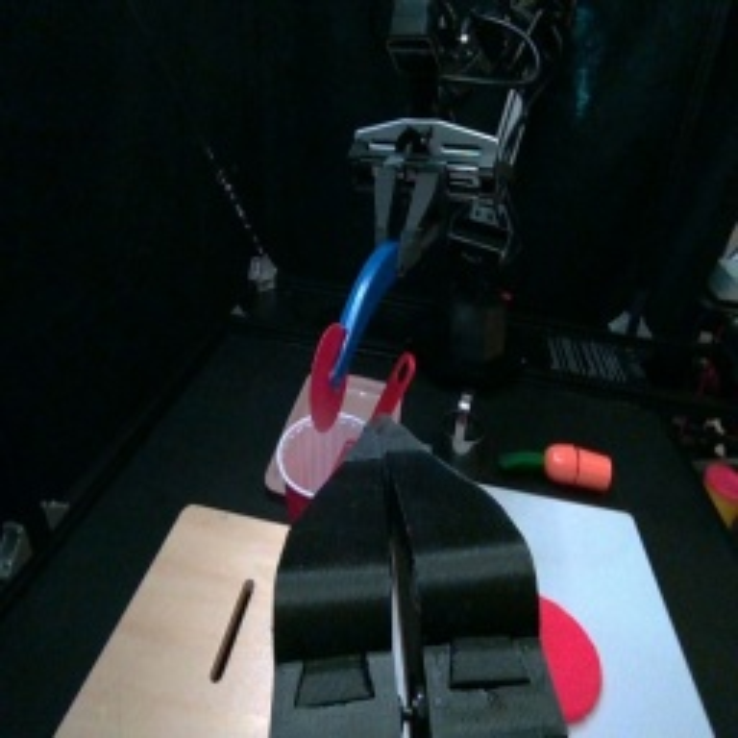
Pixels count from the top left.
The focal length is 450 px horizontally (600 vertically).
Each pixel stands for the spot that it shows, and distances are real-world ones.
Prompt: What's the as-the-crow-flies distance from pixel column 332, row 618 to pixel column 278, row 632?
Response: 0.9 centimeters

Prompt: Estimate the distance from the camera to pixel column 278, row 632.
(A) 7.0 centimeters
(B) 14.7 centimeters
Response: A

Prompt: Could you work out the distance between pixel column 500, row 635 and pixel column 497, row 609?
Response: 0.3 centimeters

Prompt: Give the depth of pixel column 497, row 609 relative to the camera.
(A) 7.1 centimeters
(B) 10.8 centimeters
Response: A

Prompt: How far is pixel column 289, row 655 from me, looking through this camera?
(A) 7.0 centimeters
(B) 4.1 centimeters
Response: A

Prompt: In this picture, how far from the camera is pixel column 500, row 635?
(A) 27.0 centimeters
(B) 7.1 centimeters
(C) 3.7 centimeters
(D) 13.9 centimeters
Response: B

